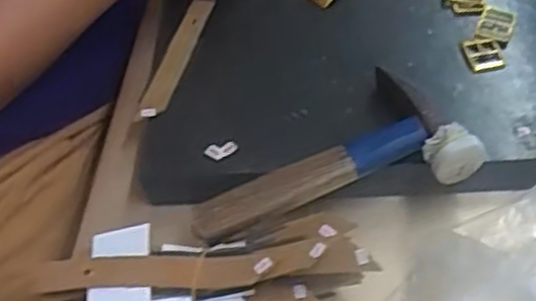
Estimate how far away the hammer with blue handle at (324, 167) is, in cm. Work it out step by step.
Edges: (192, 215), (483, 143)
Actual size ≈ 17.5 cm
Apparent size = √((483 − 192)² + (215 − 143)²) = 300 px
Focal length ≈ 730 px
Distance from the camera = focal length × actual size ÷ apparent size = 730 × 17.5 ÷ 300 = 42.6 cm
